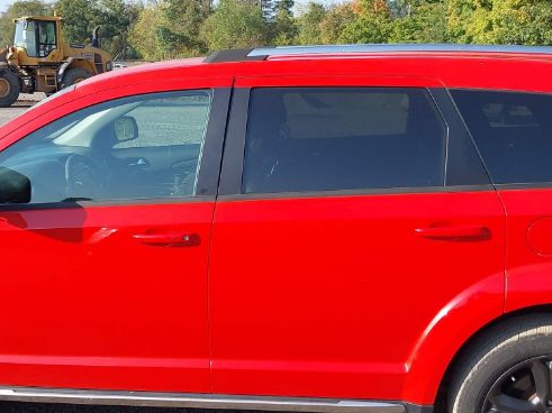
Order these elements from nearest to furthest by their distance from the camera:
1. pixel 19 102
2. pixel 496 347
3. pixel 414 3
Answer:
pixel 496 347 → pixel 19 102 → pixel 414 3

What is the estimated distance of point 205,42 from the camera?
250 feet

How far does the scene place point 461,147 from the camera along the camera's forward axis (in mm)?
3009

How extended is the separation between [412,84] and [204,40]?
7580 cm

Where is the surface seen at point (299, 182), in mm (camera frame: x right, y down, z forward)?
(97, -102, 3049)

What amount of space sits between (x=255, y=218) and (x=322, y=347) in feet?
1.99

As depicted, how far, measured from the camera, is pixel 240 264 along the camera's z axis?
299cm

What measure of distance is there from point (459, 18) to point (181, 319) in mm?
41476

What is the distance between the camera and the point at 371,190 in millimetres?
3004

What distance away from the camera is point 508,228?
2.90 m

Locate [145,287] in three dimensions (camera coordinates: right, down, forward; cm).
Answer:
(-55, 34, 304)

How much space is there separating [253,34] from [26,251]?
68.9 metres

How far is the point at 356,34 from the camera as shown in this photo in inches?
2098

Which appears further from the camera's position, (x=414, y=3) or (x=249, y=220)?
(x=414, y=3)

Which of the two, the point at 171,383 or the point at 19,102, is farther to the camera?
the point at 19,102

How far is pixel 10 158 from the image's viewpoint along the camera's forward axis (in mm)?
3209

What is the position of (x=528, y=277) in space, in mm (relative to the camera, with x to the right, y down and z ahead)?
(986, 278, 2893)

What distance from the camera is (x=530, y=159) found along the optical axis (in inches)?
118

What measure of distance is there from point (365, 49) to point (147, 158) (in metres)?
1.14

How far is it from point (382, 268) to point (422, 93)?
0.76 m

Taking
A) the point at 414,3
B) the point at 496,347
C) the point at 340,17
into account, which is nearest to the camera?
the point at 496,347

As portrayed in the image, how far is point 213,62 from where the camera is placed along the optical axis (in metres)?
3.22
